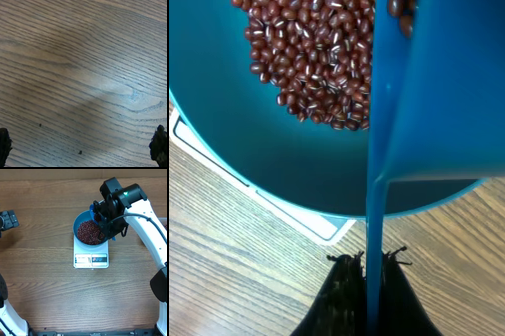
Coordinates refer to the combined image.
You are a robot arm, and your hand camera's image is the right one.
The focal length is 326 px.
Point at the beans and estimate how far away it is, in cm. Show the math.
Location: (309, 45)
Edges: (250, 53), (371, 53)
Span in the image = 371 − 250 = 121 px
Actual span ≈ 6.7 cm
Distance = focal length × actual span / span in the image = 326 × 6.7 / 121 = 18.1 cm
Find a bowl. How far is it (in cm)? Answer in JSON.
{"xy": [239, 147], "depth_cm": 15.4}
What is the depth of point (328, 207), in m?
0.15
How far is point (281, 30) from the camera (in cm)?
16.9
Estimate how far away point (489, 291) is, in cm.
27.0
